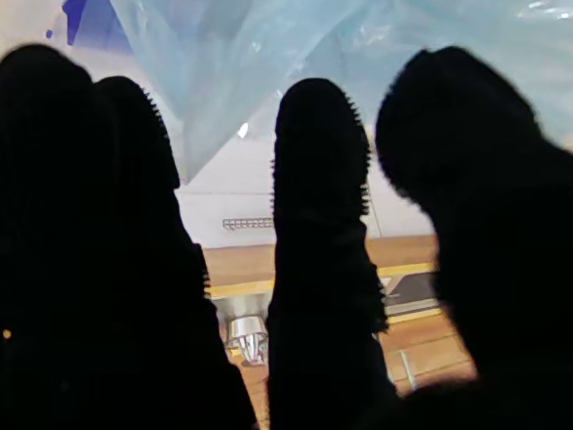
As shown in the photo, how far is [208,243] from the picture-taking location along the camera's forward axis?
0.473 meters

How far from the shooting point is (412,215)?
72.3 cm

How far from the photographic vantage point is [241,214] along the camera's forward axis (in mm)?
506

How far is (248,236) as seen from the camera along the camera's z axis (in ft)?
1.668

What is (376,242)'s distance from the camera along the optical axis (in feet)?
2.142

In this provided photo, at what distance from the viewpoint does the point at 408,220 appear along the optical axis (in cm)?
71.2

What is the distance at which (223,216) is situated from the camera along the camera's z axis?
48.9 cm

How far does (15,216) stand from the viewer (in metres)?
0.071
